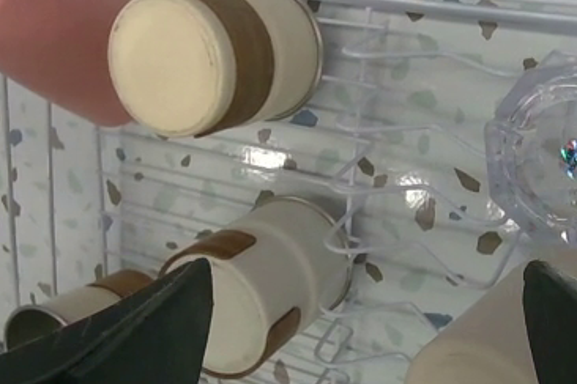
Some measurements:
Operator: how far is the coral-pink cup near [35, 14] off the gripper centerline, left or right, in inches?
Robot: Laterally, the coral-pink cup near [35, 14] lies away from the gripper tips by 6.1 in to the left.
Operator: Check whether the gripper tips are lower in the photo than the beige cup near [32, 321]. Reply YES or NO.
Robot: NO.
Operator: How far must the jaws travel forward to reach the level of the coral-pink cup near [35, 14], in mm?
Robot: Counting only the direction the gripper points, the coral-pink cup near [35, 14] is ahead of the jaw tips by 168 mm.
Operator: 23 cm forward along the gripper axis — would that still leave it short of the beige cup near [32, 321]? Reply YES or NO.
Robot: NO.
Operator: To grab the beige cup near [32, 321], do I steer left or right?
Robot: With the gripper as reference, the beige cup near [32, 321] sits to the left.
